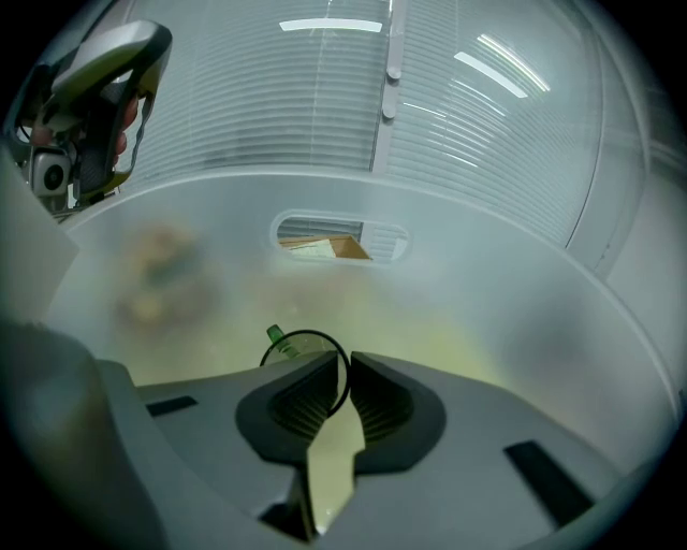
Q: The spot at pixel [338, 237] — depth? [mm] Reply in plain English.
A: Maybe 390 millimeters.
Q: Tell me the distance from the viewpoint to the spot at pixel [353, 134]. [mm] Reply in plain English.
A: 312 millimeters or so.
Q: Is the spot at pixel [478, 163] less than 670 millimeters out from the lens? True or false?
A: True.
